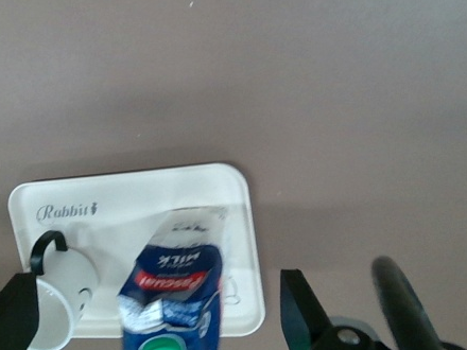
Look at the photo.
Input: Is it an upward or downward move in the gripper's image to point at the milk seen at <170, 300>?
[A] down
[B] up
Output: A
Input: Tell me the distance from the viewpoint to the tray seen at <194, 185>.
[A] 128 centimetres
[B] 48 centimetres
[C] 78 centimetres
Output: B
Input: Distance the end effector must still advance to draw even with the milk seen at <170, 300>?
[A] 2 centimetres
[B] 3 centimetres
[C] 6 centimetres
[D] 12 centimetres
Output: D
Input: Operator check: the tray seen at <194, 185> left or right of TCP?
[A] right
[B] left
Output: A
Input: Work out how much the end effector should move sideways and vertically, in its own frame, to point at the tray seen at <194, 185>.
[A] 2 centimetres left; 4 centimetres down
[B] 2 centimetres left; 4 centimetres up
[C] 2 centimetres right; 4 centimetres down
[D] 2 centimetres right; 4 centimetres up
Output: C
